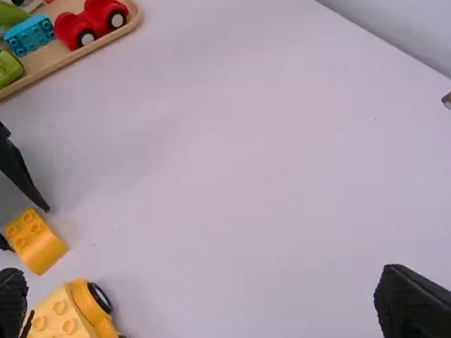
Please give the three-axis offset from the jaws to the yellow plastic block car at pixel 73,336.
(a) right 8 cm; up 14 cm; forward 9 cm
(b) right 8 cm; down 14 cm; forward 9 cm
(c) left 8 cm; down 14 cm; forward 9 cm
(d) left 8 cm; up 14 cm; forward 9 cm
c
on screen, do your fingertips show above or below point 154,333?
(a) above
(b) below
a
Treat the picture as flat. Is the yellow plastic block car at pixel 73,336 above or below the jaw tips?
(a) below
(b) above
a
